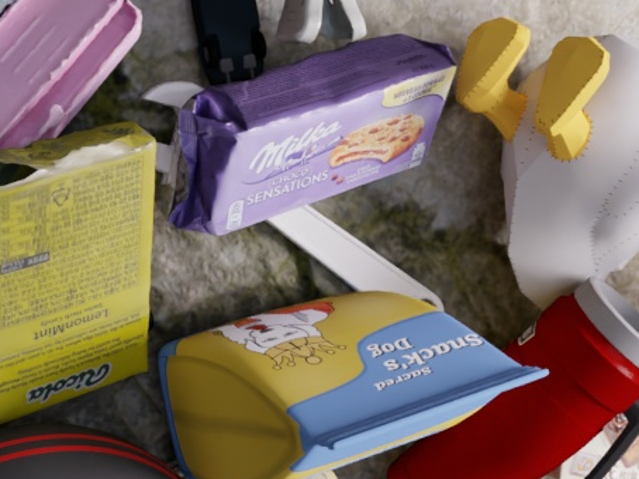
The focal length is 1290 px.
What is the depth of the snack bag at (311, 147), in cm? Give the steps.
Edges: (174, 172), (450, 88)
Physical size ≈ 18.6 cm
Apparent size = sqrt((450 - 174)^2 + (172 - 88)^2) = 288 px
Distance from the camera = focal length * physical size / apparent size = 1290 * 18.6 / 288 = 83.3 cm
